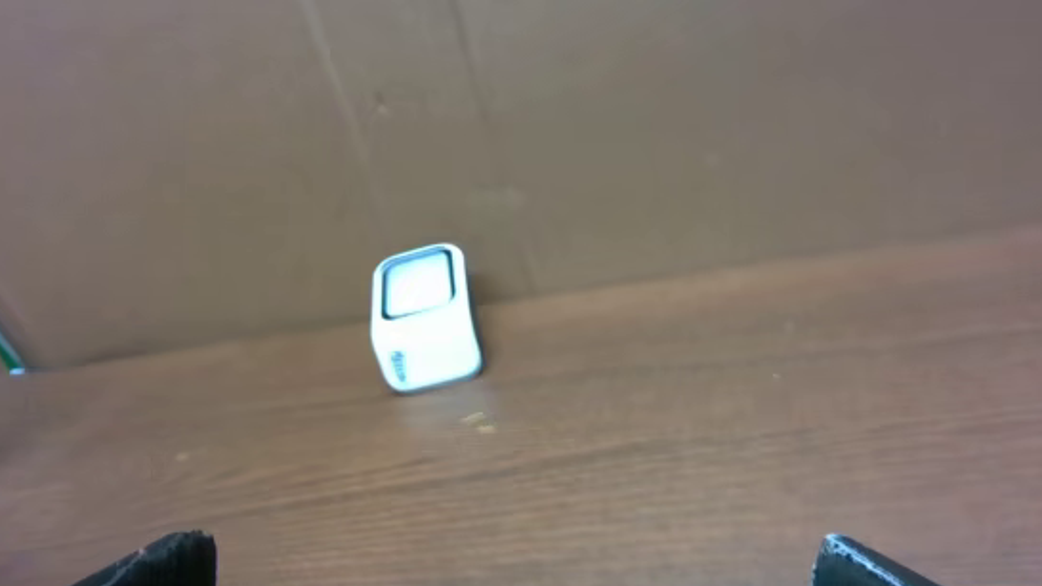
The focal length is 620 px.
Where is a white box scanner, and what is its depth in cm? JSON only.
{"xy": [422, 327], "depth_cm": 54.5}
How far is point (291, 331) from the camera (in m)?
0.78
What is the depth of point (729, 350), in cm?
49.5
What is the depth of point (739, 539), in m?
0.34
